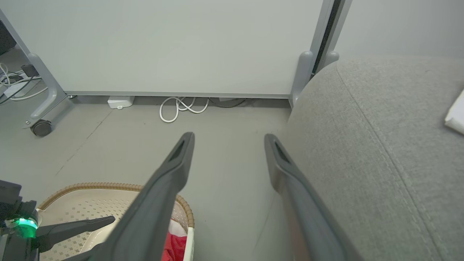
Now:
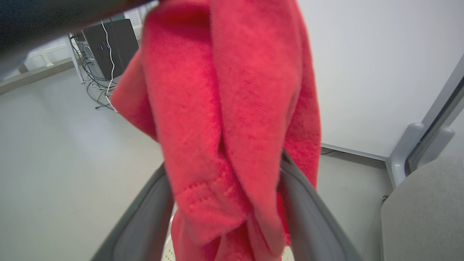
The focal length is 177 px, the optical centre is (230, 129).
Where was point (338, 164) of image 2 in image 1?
[249, 111]
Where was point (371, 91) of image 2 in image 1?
[258, 23]
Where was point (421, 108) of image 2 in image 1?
[306, 35]
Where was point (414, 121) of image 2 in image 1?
[304, 50]
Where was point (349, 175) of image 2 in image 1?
[260, 120]
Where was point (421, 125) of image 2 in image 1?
[310, 53]
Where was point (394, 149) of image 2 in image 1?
[293, 85]
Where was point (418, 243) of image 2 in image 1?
[305, 157]
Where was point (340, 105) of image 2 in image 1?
[234, 45]
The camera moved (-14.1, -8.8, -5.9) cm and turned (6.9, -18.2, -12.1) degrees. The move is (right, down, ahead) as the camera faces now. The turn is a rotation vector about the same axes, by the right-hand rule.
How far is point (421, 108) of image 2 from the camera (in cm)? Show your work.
In image 1: (306, 35)
Lens distortion: too large to triangulate
Depth ≈ 49.0 cm
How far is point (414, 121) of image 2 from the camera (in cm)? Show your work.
In image 1: (304, 50)
Lens distortion: too large to triangulate
Depth ≈ 51.6 cm
